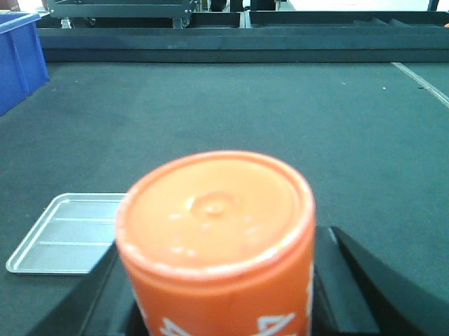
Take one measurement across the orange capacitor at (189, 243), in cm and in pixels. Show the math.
True size ≈ 4.1 cm
Edge pixels: (117, 243), (313, 243)
Size in pixels = 313 - 117 = 196 px
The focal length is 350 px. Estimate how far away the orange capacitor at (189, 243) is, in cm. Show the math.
Depth = focal length * true size / size in pixels = 350 * 4.1 / 196 = 7.3 cm
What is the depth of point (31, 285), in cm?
38.7
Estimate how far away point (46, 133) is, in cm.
69.9
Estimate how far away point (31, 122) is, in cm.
73.8
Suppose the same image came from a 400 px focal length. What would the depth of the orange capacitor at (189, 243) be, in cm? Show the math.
Depth = focal length * true size / size in pixels = 400 * 4.1 / 196 = 8.4 cm
